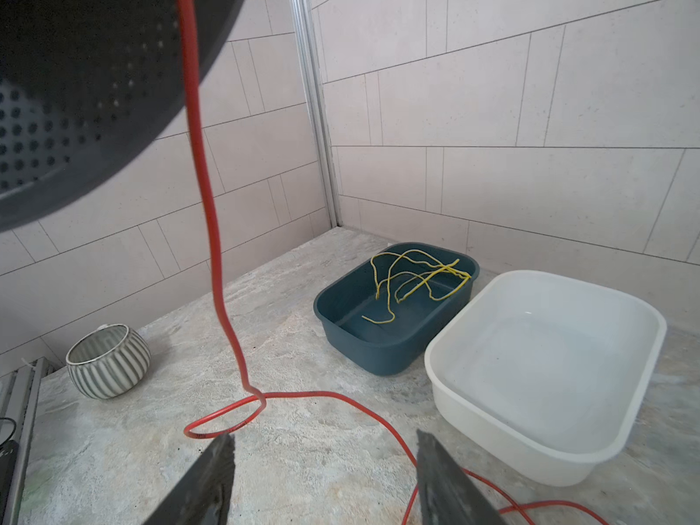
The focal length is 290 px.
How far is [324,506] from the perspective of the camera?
26.8cm

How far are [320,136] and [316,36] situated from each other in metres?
0.194

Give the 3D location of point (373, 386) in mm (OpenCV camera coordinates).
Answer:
(29, 151, 376)

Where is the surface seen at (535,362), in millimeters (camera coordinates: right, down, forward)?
(224, 116, 377)

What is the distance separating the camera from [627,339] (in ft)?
1.188

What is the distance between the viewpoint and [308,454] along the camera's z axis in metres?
0.311

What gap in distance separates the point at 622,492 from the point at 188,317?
639 millimetres

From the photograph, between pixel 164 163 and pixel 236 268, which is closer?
pixel 164 163

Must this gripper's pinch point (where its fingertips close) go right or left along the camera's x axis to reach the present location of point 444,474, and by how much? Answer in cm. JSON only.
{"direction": "right", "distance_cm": 3.3}

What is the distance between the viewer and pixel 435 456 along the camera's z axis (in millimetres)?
78

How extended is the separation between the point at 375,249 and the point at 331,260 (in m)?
0.106

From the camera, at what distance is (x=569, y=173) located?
45.1 cm

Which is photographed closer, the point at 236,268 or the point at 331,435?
the point at 331,435

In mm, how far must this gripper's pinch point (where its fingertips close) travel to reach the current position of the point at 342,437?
266

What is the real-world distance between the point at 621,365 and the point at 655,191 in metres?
0.200

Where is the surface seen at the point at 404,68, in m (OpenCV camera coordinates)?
(0.094, -0.328, 0.572)

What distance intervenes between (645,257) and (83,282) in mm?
911

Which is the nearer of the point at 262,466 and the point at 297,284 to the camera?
the point at 262,466

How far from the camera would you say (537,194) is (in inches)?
19.22

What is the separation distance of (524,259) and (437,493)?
0.545 metres

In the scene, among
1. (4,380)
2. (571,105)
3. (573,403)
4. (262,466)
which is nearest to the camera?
(262,466)

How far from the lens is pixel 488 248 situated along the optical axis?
0.581 meters

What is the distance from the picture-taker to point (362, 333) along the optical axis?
453mm

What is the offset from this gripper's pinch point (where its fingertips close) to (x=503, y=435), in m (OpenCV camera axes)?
(0.138, 0.081, 0.163)

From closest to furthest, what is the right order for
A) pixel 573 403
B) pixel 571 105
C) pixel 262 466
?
pixel 262 466 < pixel 573 403 < pixel 571 105

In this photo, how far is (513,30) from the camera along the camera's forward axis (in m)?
0.439

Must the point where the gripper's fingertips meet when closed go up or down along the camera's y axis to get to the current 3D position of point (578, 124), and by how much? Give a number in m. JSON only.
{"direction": "up", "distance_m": 0.222}
